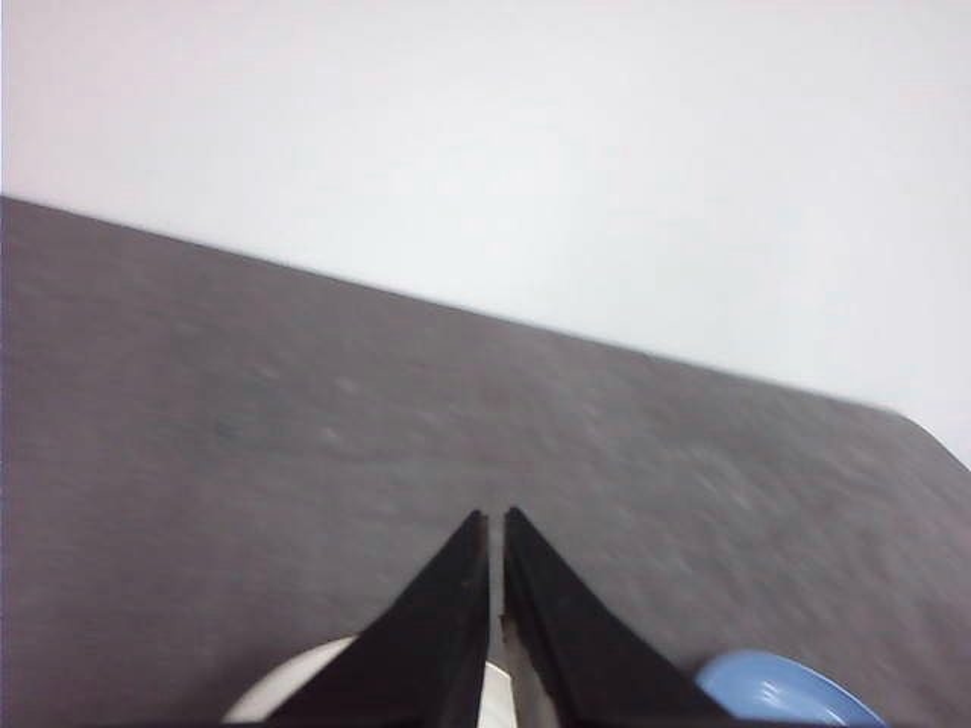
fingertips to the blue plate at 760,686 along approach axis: 26.4 cm
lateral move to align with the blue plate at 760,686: Right: 18.0 cm
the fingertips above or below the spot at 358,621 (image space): Above
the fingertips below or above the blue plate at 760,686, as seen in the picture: Above
